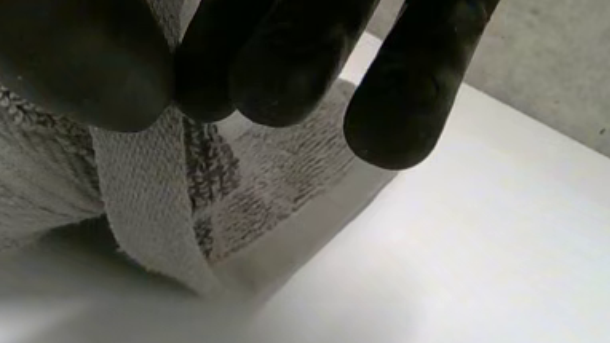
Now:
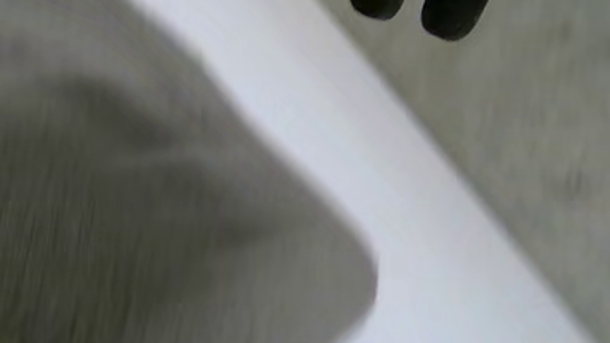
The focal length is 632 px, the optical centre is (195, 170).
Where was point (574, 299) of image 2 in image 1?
[489, 81]
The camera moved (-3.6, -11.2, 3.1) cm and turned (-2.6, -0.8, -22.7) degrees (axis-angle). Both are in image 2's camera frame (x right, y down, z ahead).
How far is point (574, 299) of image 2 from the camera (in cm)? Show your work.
In image 1: (489, 81)
Lens distortion: small
Corrected for the turn = (489, 81) rotated by (2.6, 0.8, 22.7) degrees = (518, 175)
Disparity in y = 175 − 299 = -124 px
Pixels from centre = 175 − 170 = 5 px
Depth = (focal length × move down − pixels from centre × move ahead) / disparity = (632 × (-11.2) − 5 × 3.1) / (-124) = (-7078.4 − 15.5) / (-124) = -7093.9 / (-124) = 57.2 cm
